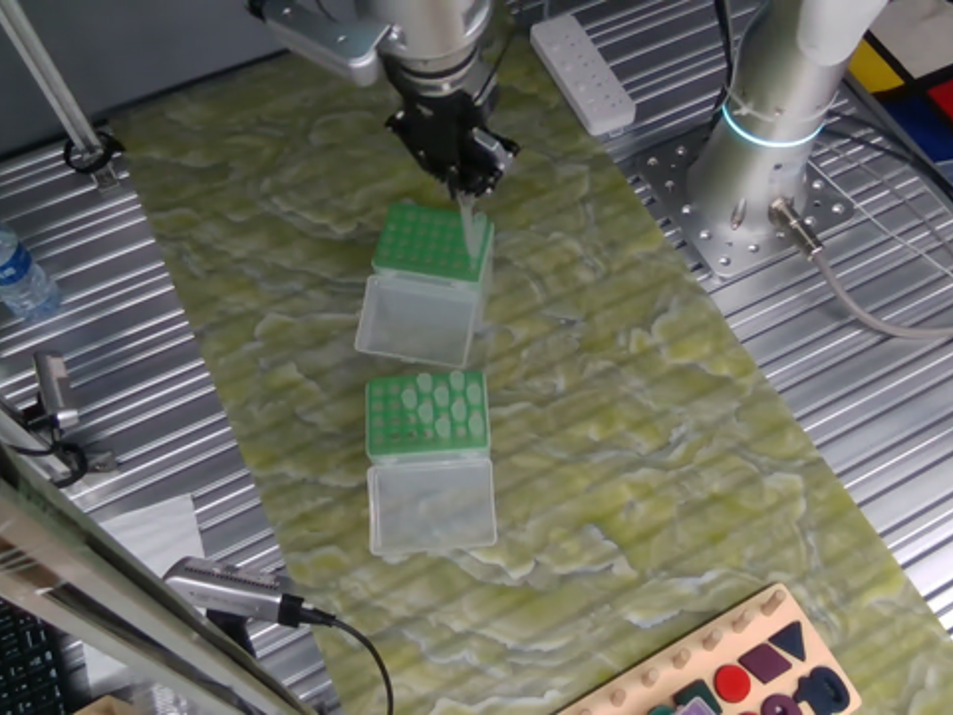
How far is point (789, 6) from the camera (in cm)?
91.3
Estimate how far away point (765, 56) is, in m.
0.98
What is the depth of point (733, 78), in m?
1.05
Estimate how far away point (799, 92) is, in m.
1.00
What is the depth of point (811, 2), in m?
0.88
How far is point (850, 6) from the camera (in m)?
0.89
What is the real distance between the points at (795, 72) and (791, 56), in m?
0.02
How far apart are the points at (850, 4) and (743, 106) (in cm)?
18.5
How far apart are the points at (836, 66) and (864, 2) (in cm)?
9.0
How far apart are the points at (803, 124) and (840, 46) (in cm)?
11.4
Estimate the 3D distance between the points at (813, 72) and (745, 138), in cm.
12.6
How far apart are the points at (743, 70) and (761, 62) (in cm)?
3.3
